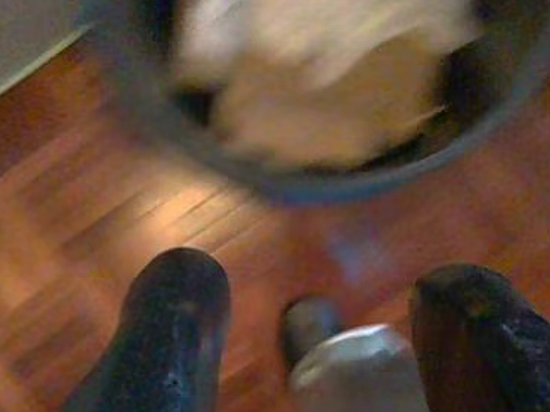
Report the depth value at the point at (416,112). Round it. 45 cm
Depth to the point at (237,232), please. Round it. 64 cm
Has the point at (346,217) got more than 30 cm of space between it and the camera? yes
